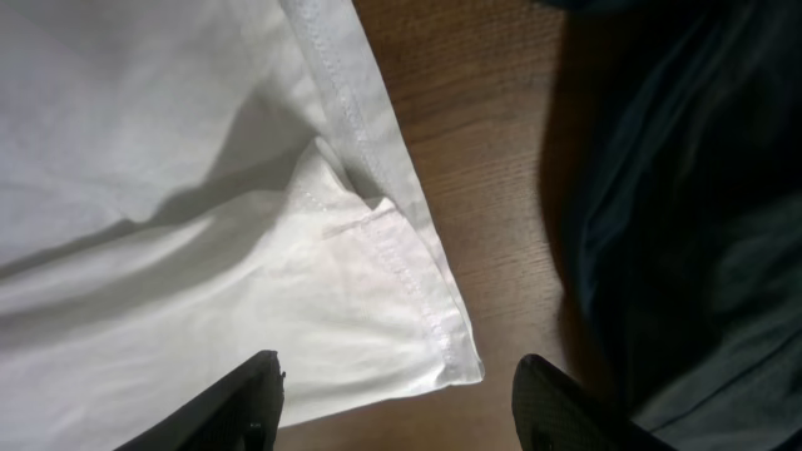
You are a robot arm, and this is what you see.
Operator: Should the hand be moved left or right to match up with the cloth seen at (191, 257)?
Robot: Left
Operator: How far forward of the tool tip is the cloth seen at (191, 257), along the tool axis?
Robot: 10.5cm
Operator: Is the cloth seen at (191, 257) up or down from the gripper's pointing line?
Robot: Down
